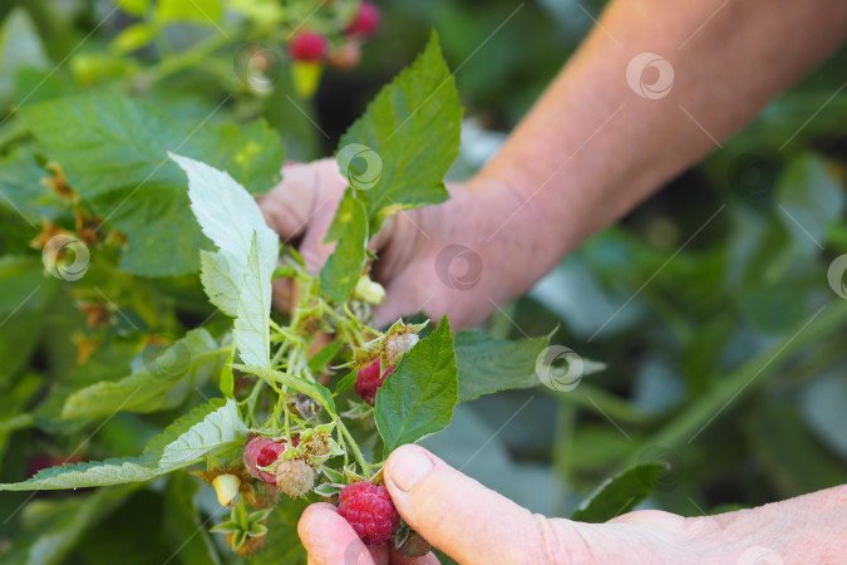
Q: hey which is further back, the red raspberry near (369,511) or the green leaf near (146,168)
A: the green leaf
